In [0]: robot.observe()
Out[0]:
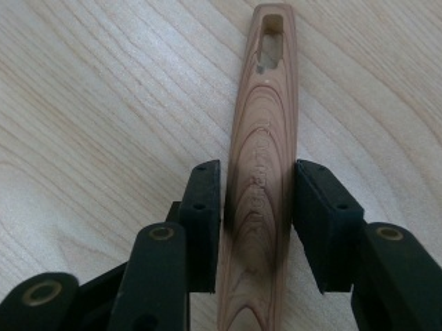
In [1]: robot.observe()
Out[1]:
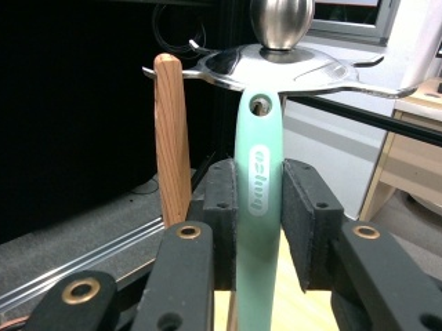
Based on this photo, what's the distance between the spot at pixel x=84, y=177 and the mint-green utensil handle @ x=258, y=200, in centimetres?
Somewhere around 144.2 centimeters.
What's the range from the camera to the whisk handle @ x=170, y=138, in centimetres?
I'd say 15.5 centimeters.
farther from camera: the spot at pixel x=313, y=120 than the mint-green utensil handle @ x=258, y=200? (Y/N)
Y
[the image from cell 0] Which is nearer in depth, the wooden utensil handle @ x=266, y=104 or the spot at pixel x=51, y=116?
The wooden utensil handle @ x=266, y=104 is closer to the camera.
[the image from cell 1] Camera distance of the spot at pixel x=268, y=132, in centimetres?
Close to 10.8 centimeters.
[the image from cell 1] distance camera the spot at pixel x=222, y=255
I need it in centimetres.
7.9 centimeters from the camera.
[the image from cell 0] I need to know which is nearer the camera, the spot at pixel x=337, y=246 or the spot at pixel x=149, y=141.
The spot at pixel x=337, y=246 is nearer.
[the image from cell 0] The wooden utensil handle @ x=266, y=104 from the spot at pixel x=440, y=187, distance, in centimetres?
Around 8.0 centimeters.
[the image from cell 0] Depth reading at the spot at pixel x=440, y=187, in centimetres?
It's 11.3 centimeters away.
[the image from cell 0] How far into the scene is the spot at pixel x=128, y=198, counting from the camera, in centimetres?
It's 11.9 centimeters away.
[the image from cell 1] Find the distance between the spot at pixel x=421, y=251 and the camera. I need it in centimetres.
142.8 centimeters from the camera.
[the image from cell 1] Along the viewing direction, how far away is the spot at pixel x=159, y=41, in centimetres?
It's roughly 134.6 centimeters from the lens.
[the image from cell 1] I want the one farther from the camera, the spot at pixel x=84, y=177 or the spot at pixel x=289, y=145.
The spot at pixel x=289, y=145 is deeper.
